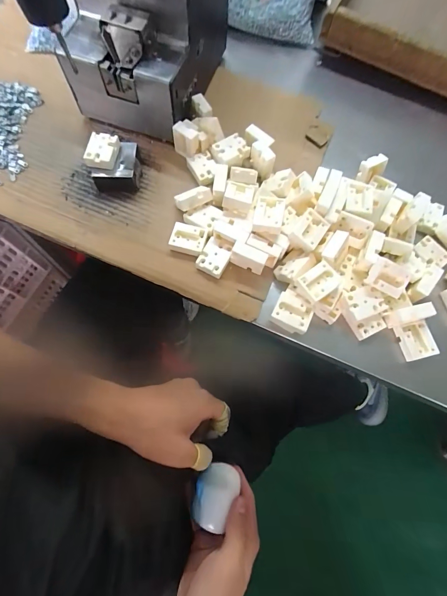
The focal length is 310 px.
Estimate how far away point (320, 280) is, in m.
0.289
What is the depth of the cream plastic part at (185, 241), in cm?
33.2
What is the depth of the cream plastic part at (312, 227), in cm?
31.1
